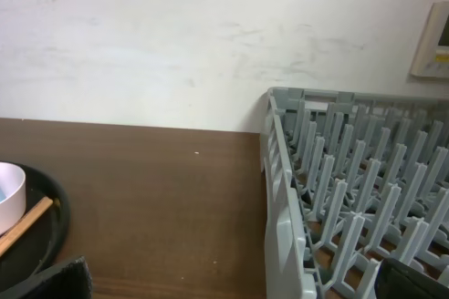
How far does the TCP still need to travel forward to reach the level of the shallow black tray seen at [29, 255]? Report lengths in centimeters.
~16.5 cm
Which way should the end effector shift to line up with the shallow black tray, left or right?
Left
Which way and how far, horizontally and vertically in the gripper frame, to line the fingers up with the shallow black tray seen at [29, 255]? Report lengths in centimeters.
20.9 cm left, 14.4 cm down
